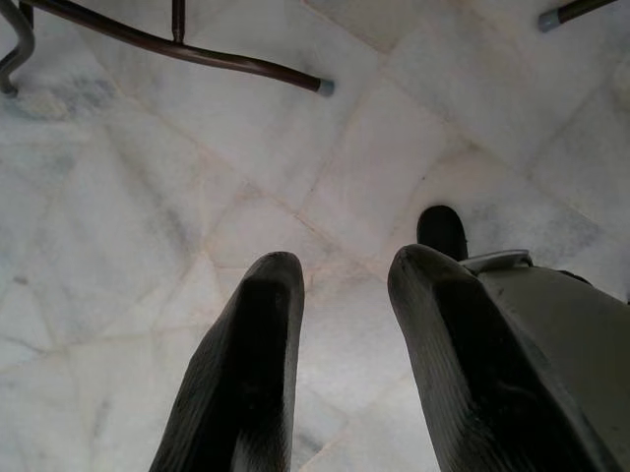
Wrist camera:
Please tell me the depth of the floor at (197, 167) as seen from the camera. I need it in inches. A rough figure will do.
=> 28 inches, roughly.
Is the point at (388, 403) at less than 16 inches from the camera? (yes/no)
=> no
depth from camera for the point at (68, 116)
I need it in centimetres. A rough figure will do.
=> Approximately 76 centimetres.
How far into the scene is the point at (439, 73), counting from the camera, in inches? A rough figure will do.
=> It's 25 inches away.
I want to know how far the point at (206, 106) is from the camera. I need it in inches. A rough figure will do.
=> It's roughly 27 inches from the lens.
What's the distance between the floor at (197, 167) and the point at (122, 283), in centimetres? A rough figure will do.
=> I get 27 centimetres.
